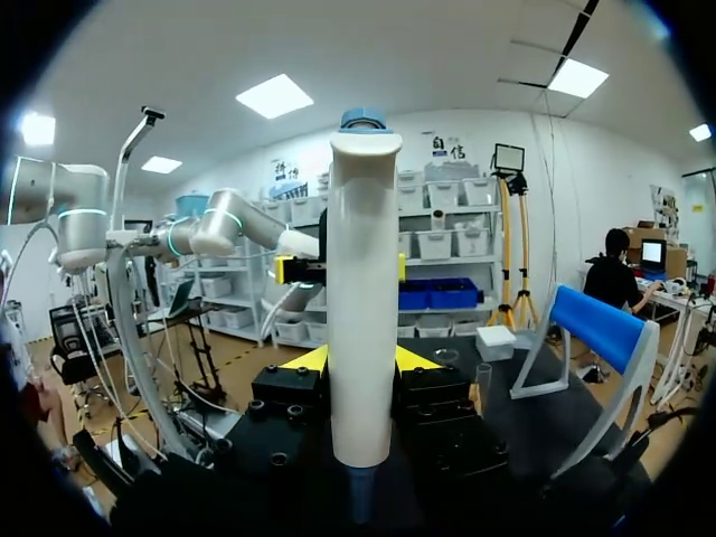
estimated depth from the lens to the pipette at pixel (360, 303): 0.08 m
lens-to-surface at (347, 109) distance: 2.23 m
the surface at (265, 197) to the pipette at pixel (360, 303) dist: 3.25 m
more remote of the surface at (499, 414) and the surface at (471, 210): The surface at (471, 210)
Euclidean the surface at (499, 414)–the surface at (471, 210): 1.71 m
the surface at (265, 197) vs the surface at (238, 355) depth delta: 0.68 m
